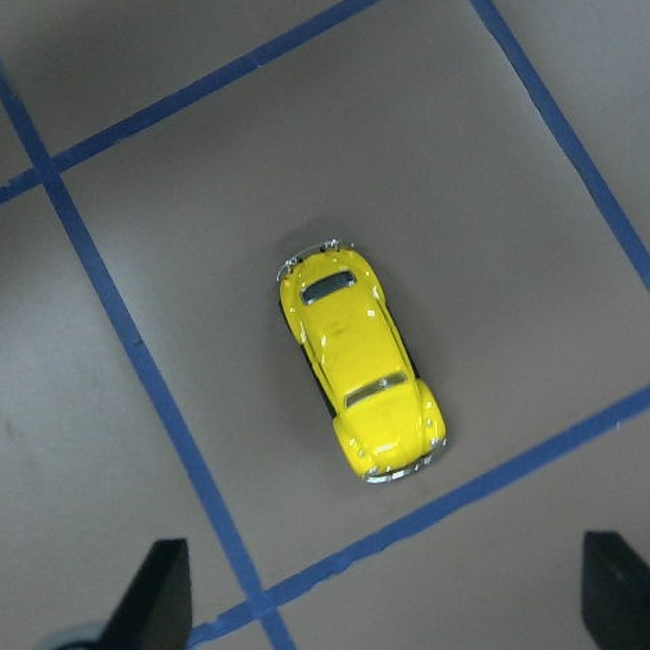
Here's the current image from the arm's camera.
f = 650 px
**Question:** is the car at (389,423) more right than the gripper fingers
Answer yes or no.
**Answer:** yes

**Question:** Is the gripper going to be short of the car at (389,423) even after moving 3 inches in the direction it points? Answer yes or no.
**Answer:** yes

